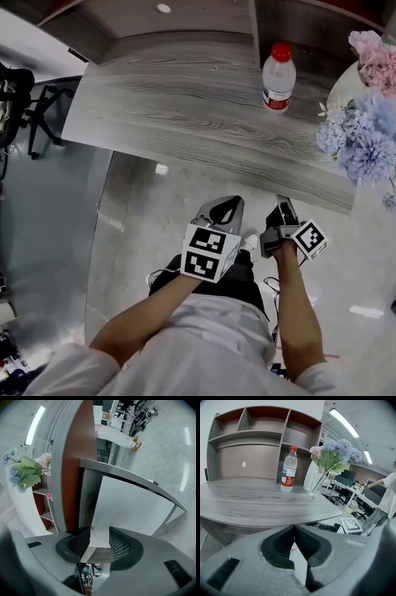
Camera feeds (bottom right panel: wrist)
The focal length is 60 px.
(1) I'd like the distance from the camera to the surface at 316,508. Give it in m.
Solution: Depth: 0.243 metres.
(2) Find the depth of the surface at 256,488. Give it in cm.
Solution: It's roughly 26.1 centimetres from the lens.
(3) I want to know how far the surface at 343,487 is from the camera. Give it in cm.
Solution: 186.5 centimetres or so.
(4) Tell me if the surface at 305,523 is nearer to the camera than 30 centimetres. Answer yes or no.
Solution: yes
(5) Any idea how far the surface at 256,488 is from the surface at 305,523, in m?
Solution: ~0.285 metres
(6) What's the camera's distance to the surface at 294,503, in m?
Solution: 0.240 metres, roughly.
